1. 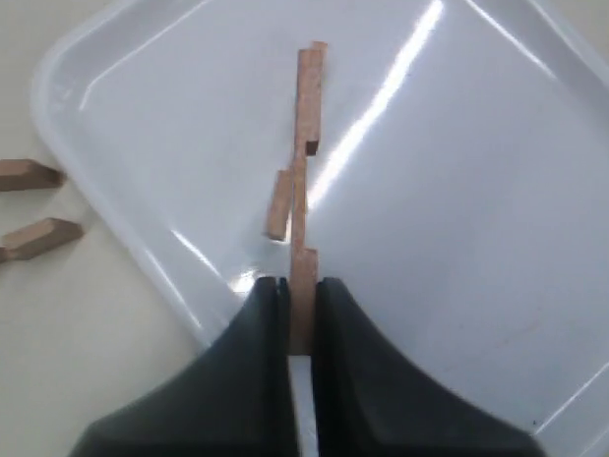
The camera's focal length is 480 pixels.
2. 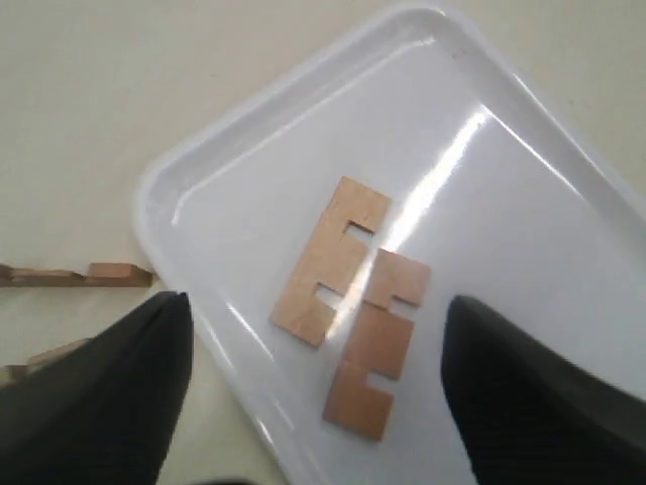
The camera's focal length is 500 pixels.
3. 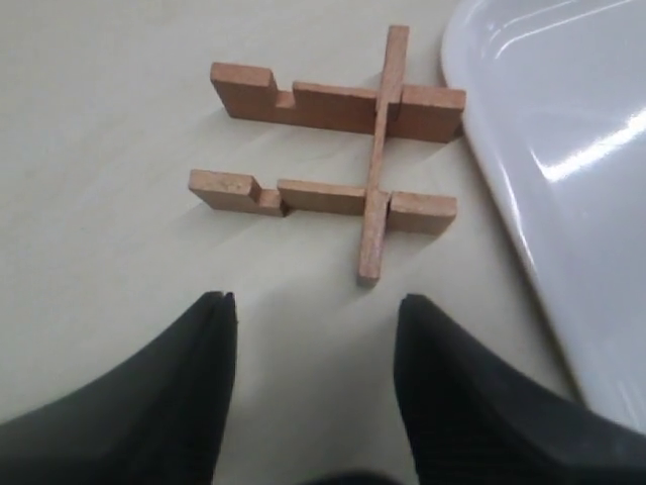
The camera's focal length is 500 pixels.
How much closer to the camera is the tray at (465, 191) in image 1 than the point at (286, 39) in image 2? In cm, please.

6.3 cm.

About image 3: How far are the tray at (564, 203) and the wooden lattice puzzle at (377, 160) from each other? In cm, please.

6.0 cm.

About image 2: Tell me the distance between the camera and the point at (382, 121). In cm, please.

24.5 cm.

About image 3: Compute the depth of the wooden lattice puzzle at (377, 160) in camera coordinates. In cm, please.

13.9 cm.

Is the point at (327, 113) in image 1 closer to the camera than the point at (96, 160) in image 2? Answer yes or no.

Yes.

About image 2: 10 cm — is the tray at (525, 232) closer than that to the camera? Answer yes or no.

No.

